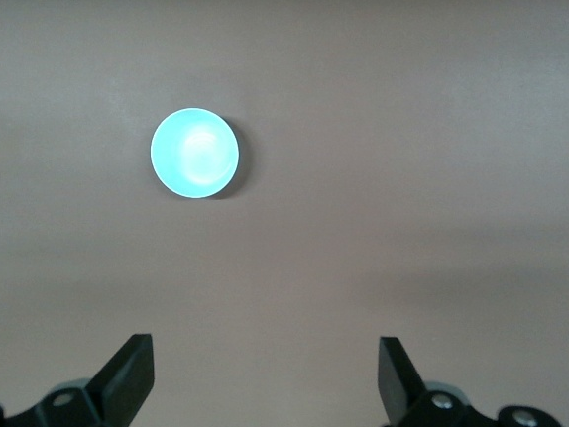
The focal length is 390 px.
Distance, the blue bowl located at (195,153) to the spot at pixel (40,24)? 11.3 inches
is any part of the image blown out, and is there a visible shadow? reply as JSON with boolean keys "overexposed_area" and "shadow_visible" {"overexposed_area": true, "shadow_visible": true}
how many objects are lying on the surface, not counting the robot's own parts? There is one object on the surface.
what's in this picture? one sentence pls A round, pale turquoise object sits on a plain greyish surface, with two dark gripper fingers reaching in from the bottom corners.
